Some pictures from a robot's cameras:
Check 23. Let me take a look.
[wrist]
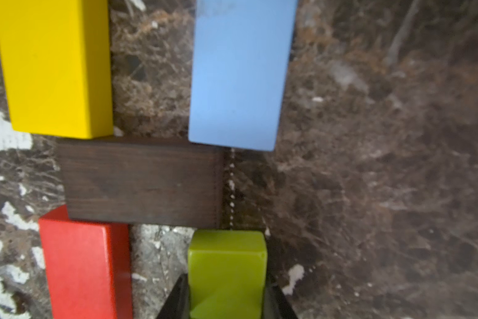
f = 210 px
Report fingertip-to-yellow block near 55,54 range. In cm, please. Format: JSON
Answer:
{"answer_cm": 10.5}
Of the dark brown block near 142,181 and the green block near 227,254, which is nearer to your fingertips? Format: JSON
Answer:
{"answer": "green block"}
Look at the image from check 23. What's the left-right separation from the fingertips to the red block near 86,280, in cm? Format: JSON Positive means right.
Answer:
{"right_cm": -5.8}
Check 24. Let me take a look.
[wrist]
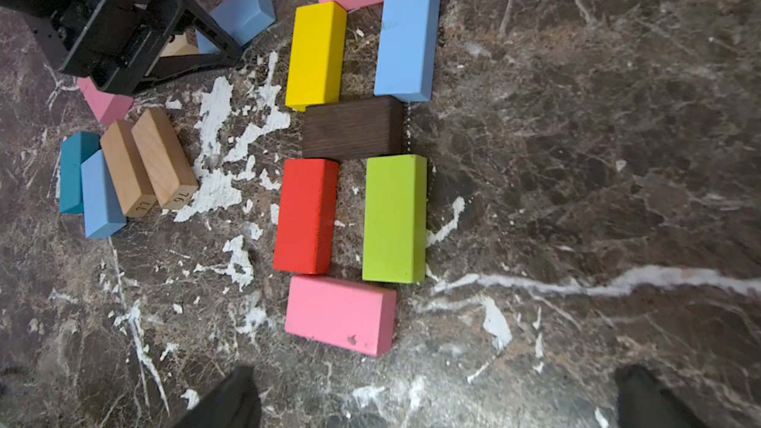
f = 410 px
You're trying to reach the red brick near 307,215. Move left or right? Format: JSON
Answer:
{"answer": "left"}
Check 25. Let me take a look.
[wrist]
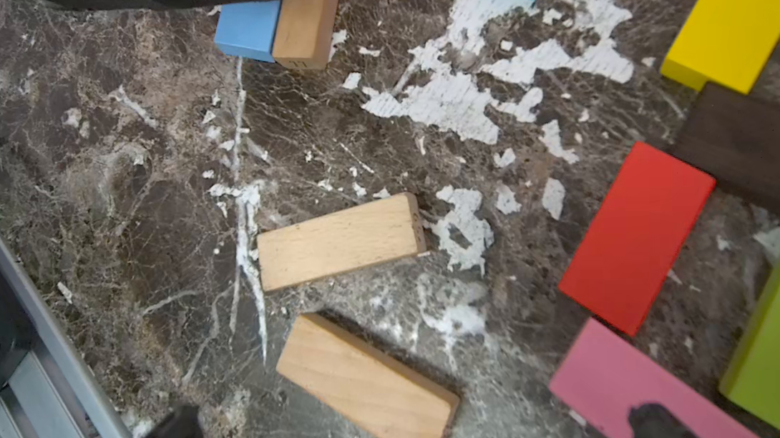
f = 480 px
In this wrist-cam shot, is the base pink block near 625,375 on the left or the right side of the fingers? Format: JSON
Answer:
{"answer": "right"}
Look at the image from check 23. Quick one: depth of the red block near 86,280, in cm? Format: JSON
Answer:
{"answer_cm": 8.7}
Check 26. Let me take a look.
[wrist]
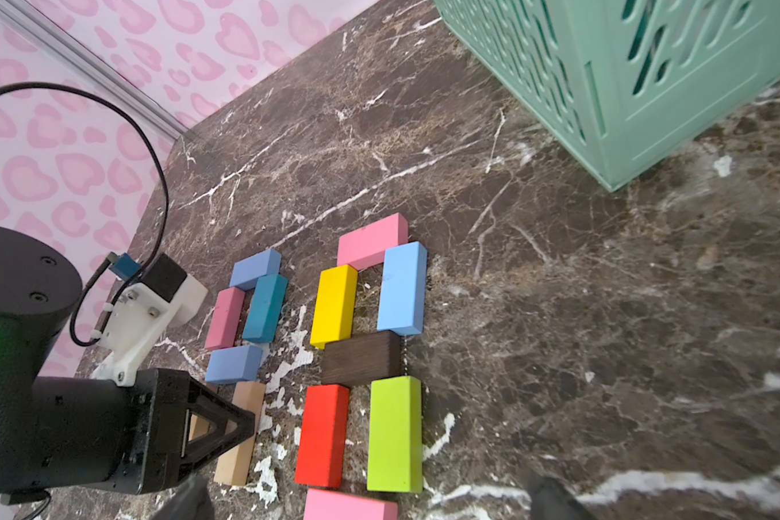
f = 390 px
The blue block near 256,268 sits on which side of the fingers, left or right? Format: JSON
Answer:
{"answer": "left"}
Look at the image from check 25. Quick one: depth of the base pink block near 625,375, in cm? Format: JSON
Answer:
{"answer_cm": 16.5}
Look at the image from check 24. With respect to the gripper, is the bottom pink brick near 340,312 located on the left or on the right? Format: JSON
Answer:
{"answer": "left"}
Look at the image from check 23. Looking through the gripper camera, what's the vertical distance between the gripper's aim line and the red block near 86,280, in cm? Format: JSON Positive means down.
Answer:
{"down_cm": -1.0}
